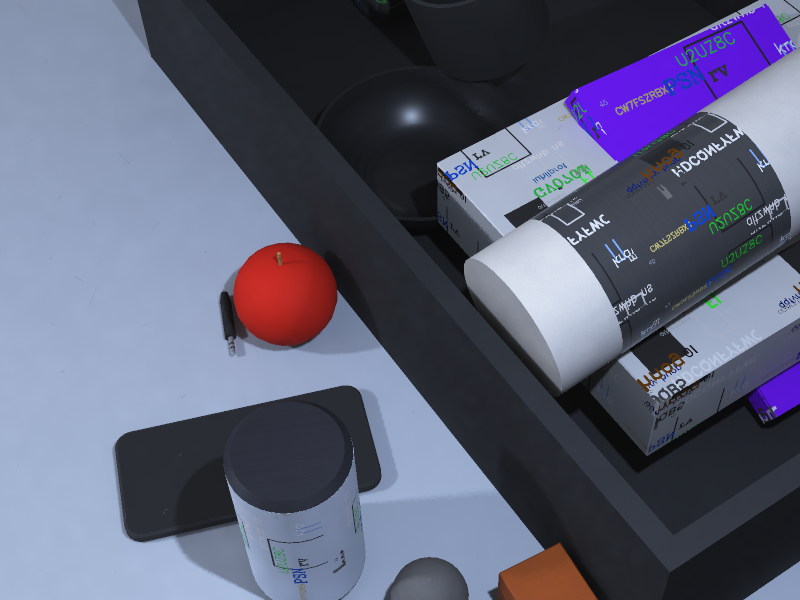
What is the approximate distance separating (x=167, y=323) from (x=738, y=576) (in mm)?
397

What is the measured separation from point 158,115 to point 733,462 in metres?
0.493

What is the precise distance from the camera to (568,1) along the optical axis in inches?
40.94

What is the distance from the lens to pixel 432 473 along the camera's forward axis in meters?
0.784

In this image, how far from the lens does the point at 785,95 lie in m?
0.699

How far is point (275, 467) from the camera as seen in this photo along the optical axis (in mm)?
650

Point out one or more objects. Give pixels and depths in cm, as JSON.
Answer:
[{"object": "bowl", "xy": [412, 132], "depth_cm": 94.7}, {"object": "plug", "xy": [228, 320], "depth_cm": 85.1}]

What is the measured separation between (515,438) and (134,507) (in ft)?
0.763

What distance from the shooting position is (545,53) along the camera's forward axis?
1.004 meters

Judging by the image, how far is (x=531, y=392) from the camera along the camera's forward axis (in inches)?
26.55

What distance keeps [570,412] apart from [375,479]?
0.129 meters

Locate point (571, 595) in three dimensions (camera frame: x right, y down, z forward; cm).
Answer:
(9.1, 15.7, 69.2)

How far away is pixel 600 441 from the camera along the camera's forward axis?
790 mm

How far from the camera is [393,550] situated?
0.754 metres

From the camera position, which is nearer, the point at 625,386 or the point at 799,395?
the point at 625,386

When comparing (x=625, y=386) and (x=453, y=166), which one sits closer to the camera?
(x=625, y=386)

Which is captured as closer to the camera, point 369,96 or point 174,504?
point 174,504

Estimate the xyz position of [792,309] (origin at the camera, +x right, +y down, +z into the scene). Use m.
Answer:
(0.219, 0.005, 0.726)
